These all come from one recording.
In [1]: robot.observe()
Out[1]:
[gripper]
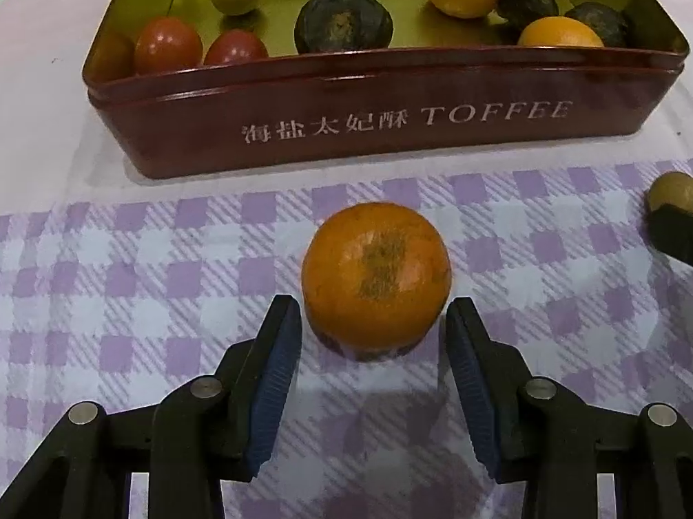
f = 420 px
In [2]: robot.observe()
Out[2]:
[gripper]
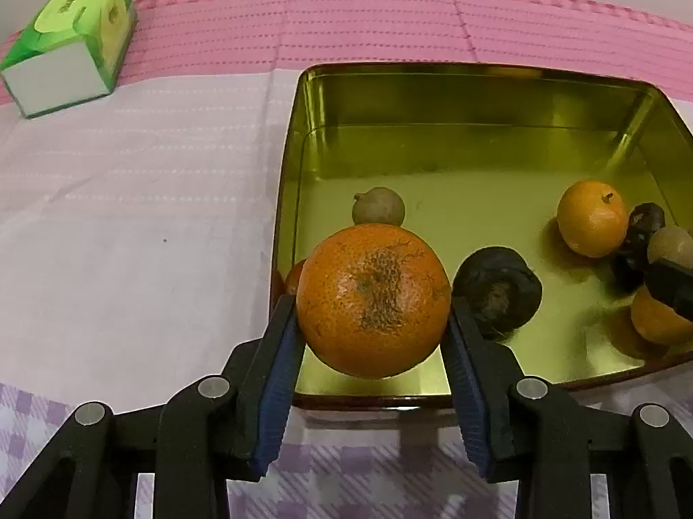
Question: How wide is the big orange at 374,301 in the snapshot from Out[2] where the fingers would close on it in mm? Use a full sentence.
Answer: The span of the big orange at 374,301 in the snapshot from Out[2] from edge to edge is 40 millimetres.

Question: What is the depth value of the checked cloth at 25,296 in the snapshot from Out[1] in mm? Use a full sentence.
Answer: The checked cloth at 25,296 in the snapshot from Out[1] lies at roughly 121 millimetres from the camera.

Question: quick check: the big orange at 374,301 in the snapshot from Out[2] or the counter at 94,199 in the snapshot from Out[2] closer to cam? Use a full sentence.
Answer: Of the counter at 94,199 in the snapshot from Out[2] and the big orange at 374,301 in the snapshot from Out[2], the one nearer the lens is the big orange.

